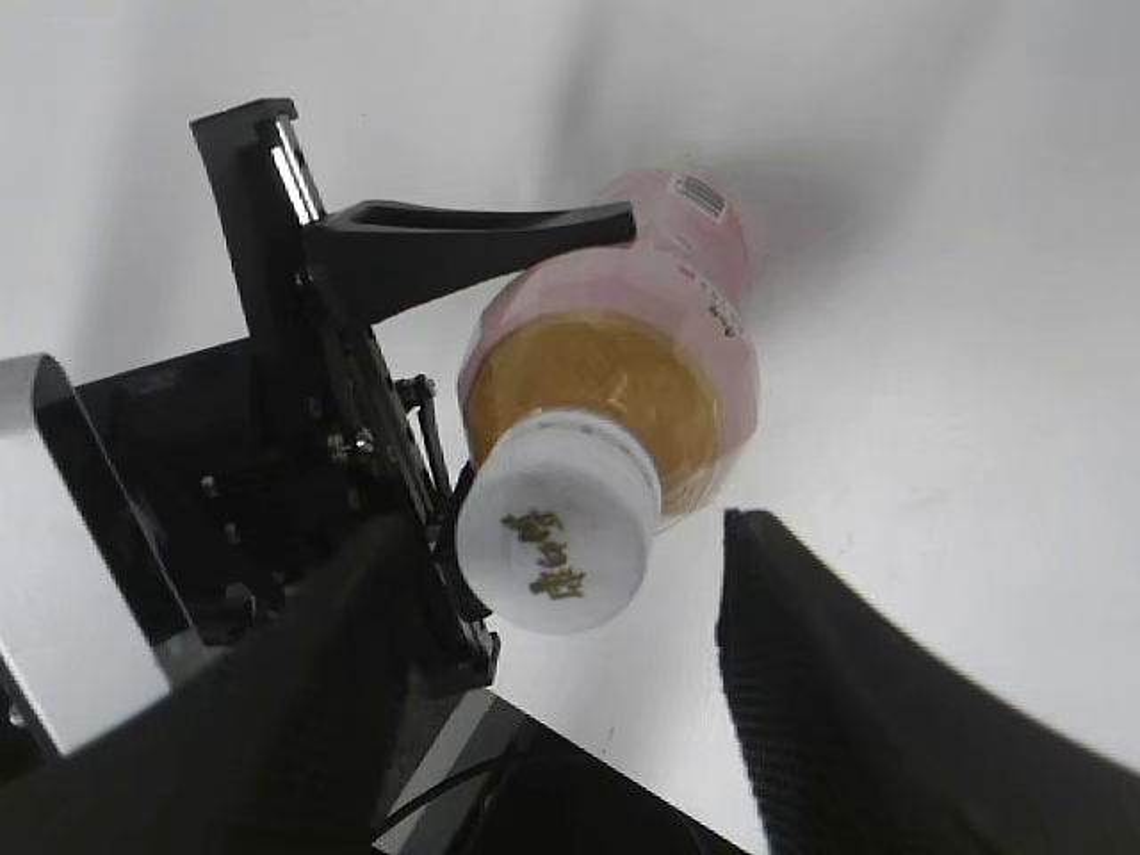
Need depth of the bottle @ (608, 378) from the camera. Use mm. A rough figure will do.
161 millimeters
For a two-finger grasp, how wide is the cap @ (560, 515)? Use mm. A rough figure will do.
28 millimeters
